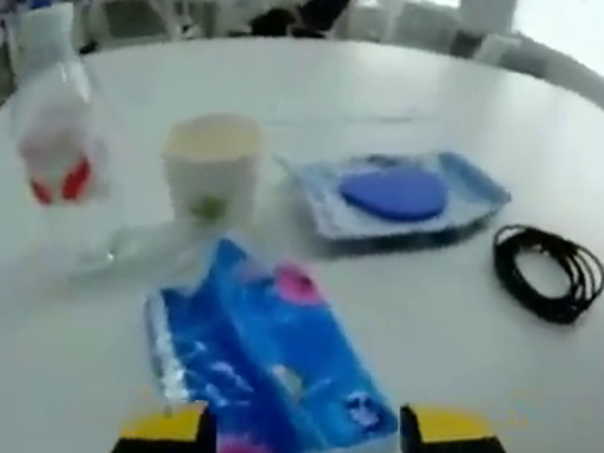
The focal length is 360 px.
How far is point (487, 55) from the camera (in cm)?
114.6
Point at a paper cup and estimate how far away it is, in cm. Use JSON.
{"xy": [228, 171], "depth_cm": 20.0}
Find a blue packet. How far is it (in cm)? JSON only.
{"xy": [250, 344], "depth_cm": 16.3}
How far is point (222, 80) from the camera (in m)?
0.54
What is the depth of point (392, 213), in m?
0.29
